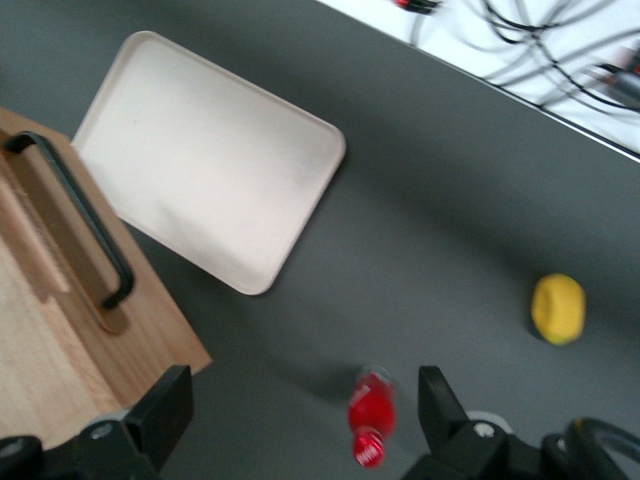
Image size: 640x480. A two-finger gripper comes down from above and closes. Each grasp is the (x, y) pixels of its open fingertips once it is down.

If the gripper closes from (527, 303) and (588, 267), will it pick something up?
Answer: No

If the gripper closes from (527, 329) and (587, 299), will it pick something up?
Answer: Yes

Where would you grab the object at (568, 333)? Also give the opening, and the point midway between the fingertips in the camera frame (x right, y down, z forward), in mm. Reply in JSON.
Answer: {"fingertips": [[524, 288], [582, 331]], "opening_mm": 89, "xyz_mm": [293, 89, 491]}

